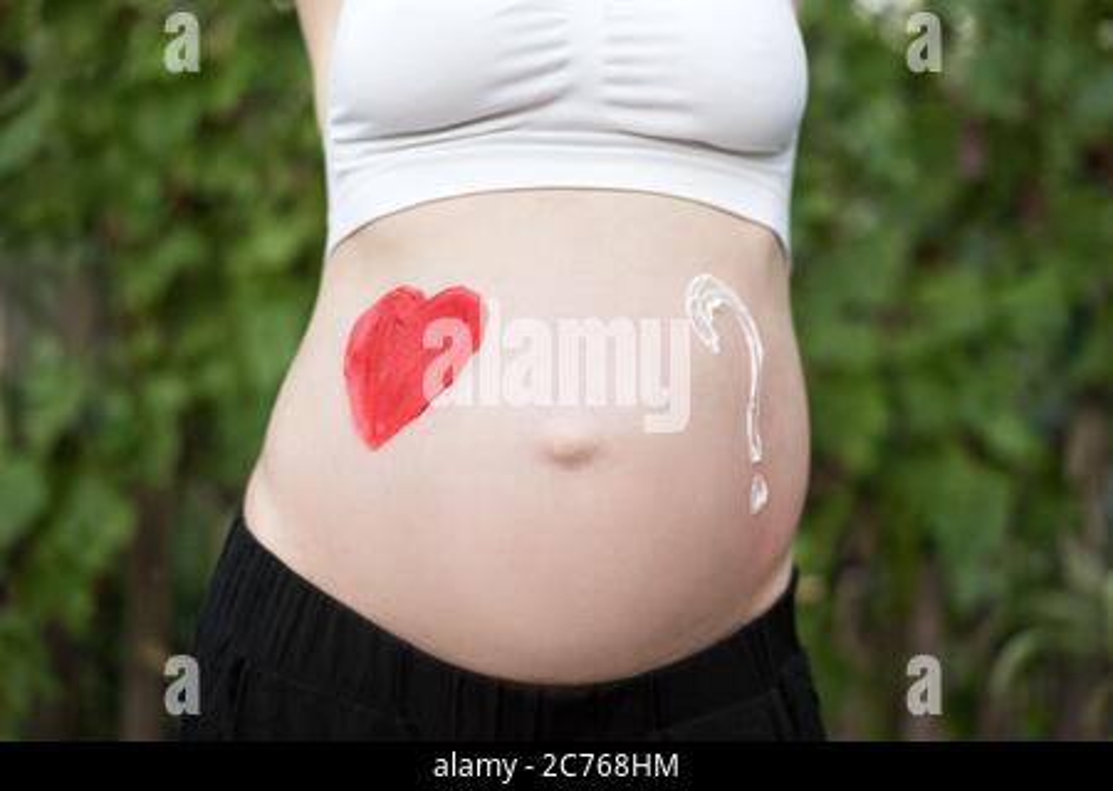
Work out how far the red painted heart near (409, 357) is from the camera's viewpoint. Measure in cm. 159.4 centimeters
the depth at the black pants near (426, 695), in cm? 159.1 centimeters
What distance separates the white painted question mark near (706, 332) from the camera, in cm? 160.1 centimeters
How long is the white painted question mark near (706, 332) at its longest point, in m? 0.141 meters
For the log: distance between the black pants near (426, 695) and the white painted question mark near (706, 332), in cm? 27.2 centimeters
